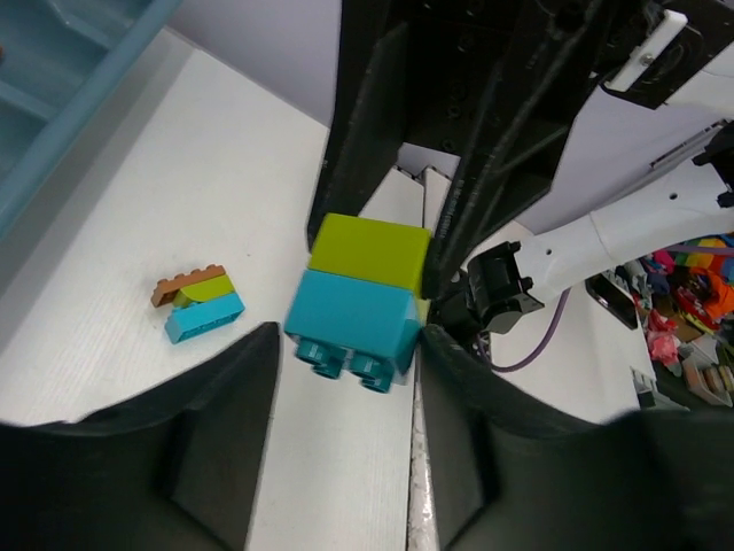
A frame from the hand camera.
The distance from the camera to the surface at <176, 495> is 6.7 centimetres.
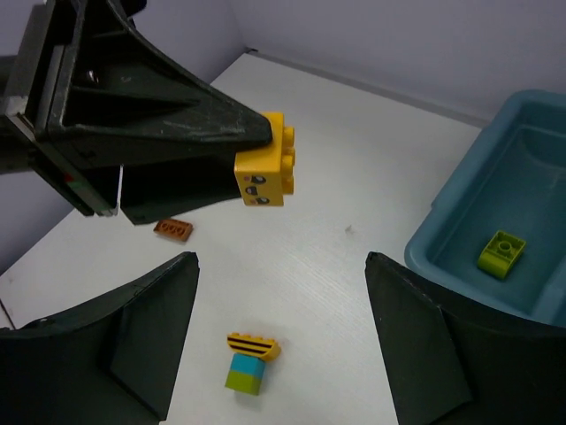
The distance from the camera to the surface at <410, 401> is 9.7 centimetres.
